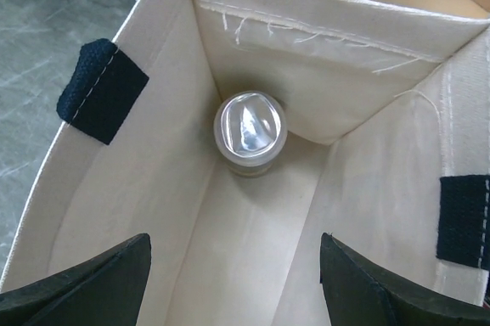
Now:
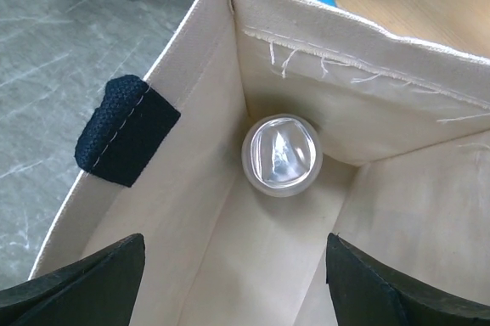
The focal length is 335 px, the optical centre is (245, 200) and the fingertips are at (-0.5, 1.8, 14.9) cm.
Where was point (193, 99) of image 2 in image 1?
[159, 66]
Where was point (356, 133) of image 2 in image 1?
[318, 106]
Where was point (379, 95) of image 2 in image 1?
[323, 56]
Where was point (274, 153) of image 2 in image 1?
[242, 125]
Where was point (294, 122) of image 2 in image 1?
[259, 96]
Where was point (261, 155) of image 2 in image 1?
[230, 128]
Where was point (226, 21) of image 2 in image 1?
out of view
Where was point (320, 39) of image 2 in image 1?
[264, 6]
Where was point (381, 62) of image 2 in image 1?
[317, 21]
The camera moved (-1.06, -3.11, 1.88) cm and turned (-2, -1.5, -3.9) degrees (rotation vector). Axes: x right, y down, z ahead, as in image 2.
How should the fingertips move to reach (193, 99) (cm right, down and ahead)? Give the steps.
In image 1: (159, 66)
Lens distortion: small
With the camera's turn undone = (159, 66) rotated by (2, 1.5, 3.9) degrees = (177, 48)
Disparity in y = 48 - 99 = -51 px
Pixels from centre = 48 - 200 = -152 px
Depth = (focal length · move down - pixels from centre · move ahead) / disparity = (335 · (-3.11) - (-152) · 1.88) / (-51) = (-1041.85 - (-285.76)) / (-51) = -756.09 / (-51) = 14.8 cm
Right of the camera = (x - centre x) · depth / focal length = (193 - 245) · 14.8 / 335 = -2.3 cm
Down from the camera = (y - centre y) · depth / focal length = (99 - 200) · 14.8 / 335 = -4.5 cm
From the fingertips = (right, down, depth) - fingertips = (-2.3, -4.5, 14.8) - (-0.5, 1.8, 14.9) = (-1.8, -6.3, -0.1) cm
Is that point where the fingertips would close? no
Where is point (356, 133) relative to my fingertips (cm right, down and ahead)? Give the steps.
In image 1: (318, 106)
Lens distortion: small
With the camera's turn undone = (318, 106) rotated by (2, 1.5, 3.9) degrees = (335, 98)
Disparity in y = 98 - 133 = -35 px
Pixels from centre = 98 - 200 = -102 px
Depth = (focal length · move down - pixels from centre · move ahead) / disparity = (335 · (-3.11) - (-102) · 1.88) / (-35) = (-1041.85 - (-191.76)) / (-35) = -850.09 / (-35) = 24.3 cm
Right of the camera = (x - centre x) · depth / focal length = (356 - 245) · 24.3 / 335 = 8.1 cm
Down from the camera = (y - centre y) · depth / focal length = (133 - 200) · 24.3 / 335 = -4.9 cm
From the fingertips = (right, down, depth) - fingertips = (8.1, -4.9, 24.3) - (-0.5, 1.8, 14.9) = (8.6, -6.7, 9.4) cm
Is that point where the fingertips would close? no
